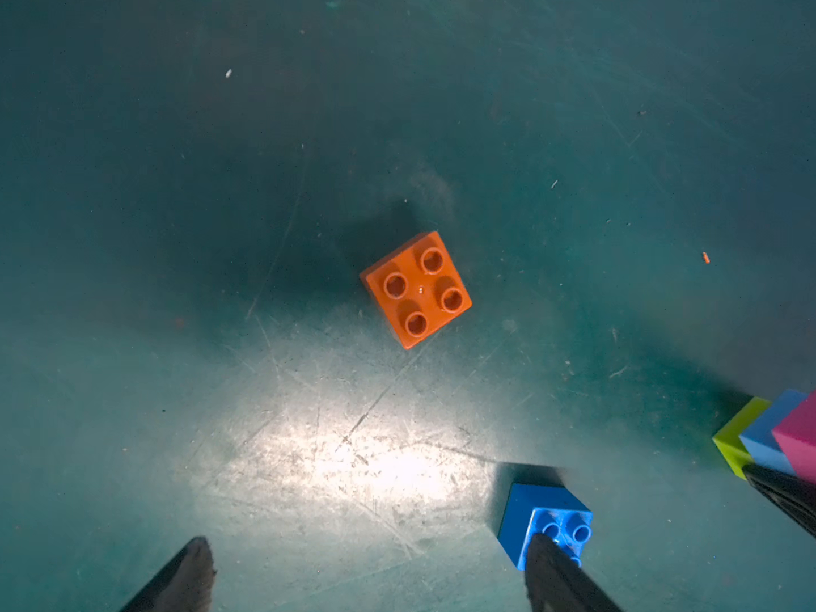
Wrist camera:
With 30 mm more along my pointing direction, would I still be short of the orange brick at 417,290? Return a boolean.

True

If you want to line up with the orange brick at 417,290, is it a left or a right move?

Right.

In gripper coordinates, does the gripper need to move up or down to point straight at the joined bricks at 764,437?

Down.

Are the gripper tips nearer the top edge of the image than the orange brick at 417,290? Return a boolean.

False.

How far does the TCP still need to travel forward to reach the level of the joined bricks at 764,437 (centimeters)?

~7.1 cm.

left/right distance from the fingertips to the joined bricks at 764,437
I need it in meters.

0.184 m right.

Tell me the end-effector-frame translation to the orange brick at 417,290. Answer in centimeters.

1.8 cm right, then 3.1 cm up, then 7.0 cm forward.

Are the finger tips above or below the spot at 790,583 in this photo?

Above.

